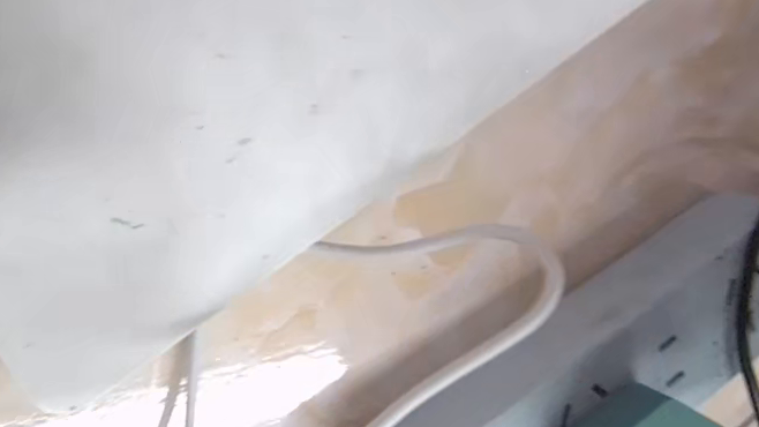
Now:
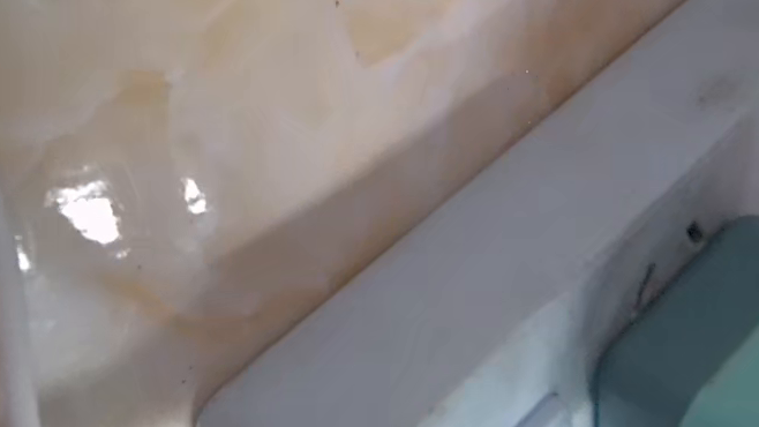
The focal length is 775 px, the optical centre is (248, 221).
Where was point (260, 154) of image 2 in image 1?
[358, 340]
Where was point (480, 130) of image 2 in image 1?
[482, 332]
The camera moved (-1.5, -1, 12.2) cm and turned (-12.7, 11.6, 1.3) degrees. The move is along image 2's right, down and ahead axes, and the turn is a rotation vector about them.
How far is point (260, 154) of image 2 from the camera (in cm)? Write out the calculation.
Match in image 1: (358, 340)
Lens distortion: small
Without the rotation = (358, 340) rotated by (12.7, -11.6, -1.3) degrees = (200, 166)
Shift in x = 200 - 260 = -60 px
Pixels from centre = 200 - 248 = -48 px
Depth = (focal length * move right - pixels from centre * move ahead) / shift = (775 * (-1.5) - (-48) * 12.2) / (-60) = (-1162.5 - (-585.6)) / (-60) = -576.9 / (-60) = 9.6 cm
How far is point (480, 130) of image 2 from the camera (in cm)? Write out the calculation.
Match in image 1: (482, 332)
Lens distortion: small
Without the rotation = (482, 332) rotated by (12.7, -11.6, -1.3) degrees = (317, 154)
Shift in x = 317 - 480 = -163 px
Pixels from centre = 317 - 248 = 69 px
Depth = (focal length * move right - pixels from centre * move ahead) / shift = (775 * (-1.5) - 69 * 12.2) / (-163) = (-1162.5 - 841.8) / (-163) = -2004.3 / (-163) = 12.3 cm
